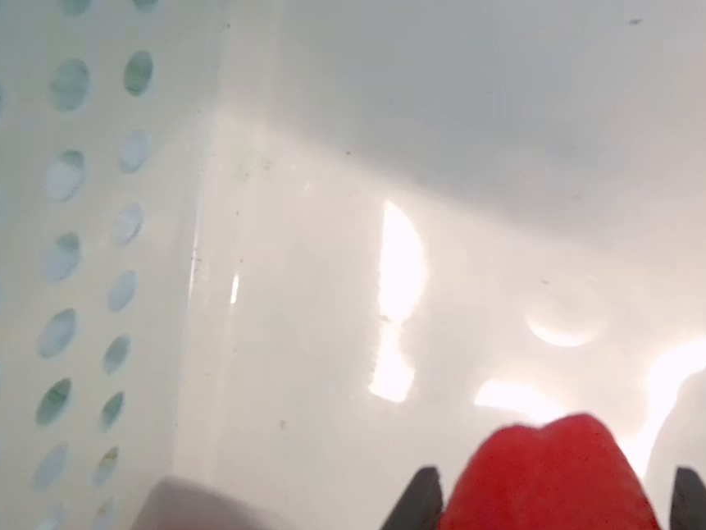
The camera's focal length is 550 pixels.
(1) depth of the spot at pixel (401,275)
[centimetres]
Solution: Roughly 14.5 centimetres.
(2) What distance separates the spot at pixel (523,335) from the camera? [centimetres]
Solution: It's 14.4 centimetres away.
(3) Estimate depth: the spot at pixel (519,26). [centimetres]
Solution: It's about 11.4 centimetres away.
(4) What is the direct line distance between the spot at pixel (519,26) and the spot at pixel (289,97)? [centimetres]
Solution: It comes to 5.4 centimetres.
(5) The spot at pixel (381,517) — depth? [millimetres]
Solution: Close to 178 millimetres.
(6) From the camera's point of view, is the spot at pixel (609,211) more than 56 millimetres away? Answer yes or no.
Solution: yes
